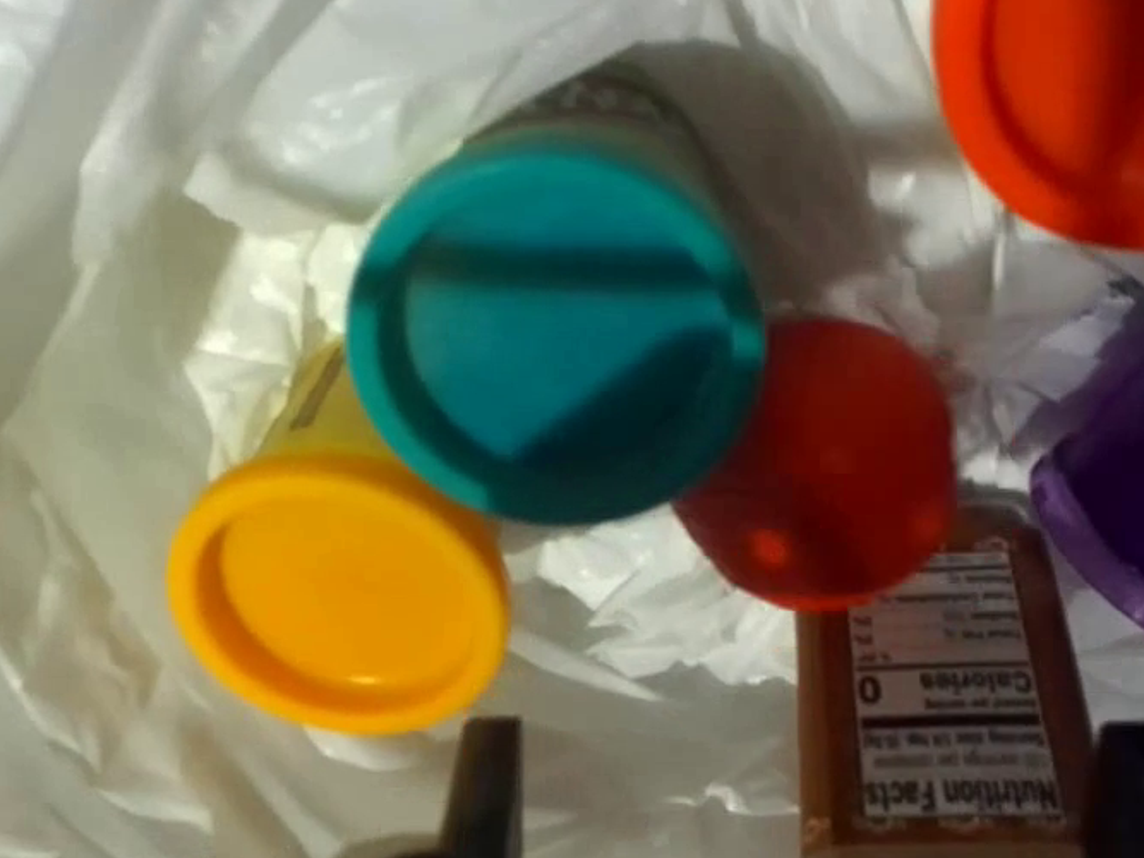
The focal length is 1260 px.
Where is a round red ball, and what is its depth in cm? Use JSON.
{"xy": [829, 460], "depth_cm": 17.1}
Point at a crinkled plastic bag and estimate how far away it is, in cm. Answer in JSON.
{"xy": [59, 428], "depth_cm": 18.6}
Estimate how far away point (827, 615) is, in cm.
19.9
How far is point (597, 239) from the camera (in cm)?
14.5
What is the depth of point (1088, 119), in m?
0.131
